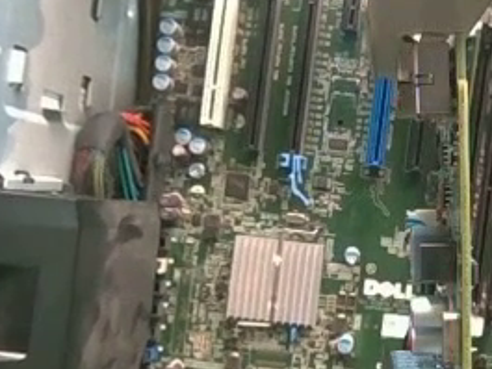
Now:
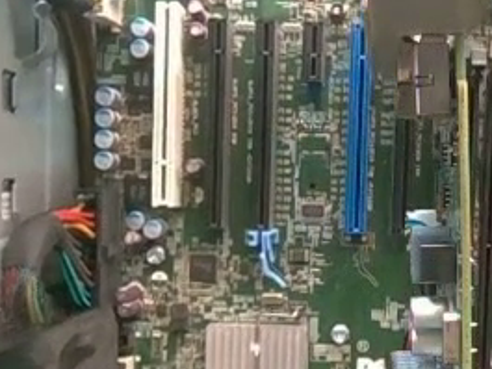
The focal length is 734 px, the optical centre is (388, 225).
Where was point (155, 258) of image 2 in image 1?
[196, 173]
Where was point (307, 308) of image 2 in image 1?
[325, 230]
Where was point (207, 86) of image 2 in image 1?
[256, 27]
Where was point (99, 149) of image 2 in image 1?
[158, 71]
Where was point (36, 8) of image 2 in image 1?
out of view
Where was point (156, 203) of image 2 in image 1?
[204, 121]
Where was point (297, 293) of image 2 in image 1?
[318, 216]
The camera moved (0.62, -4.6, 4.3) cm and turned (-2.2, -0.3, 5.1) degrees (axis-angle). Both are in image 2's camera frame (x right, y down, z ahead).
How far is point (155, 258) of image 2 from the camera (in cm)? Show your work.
Match in image 1: (196, 173)
Lens distortion: small
Without the rotation = (196, 173) rotated by (2.2, 0.3, -5.1) degrees = (194, 162)
Disparity in y = 162 − 258 = -96 px
Pixels from centre = 162 − 225 = -63 px
Depth = (focal length × move down − pixels from centre × move ahead) ÷ disparity = (734 × (-4.6) − (-63) × 4.3) ÷ (-96) = (-3376.4 − (-270.9)) ÷ (-96) = -3105.5 ÷ (-96) = 32.3 cm
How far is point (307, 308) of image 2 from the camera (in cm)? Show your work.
Match in image 1: (325, 230)
Lens distortion: small
Without the rotation = (325, 230) rotated by (2.2, 0.3, -5.1) degrees = (328, 207)
Disparity in y = 207 − 308 = -101 px
Pixels from centre = 207 − 225 = -18 px
Depth = (focal length × move down − pixels from centre × move ahead) ÷ disparity = (734 × (-4.6) − (-18) × 4.3) ÷ (-101) = (-3376.4 − (-77.4)) ÷ (-101) = -3299 ÷ (-101) = 32.7 cm
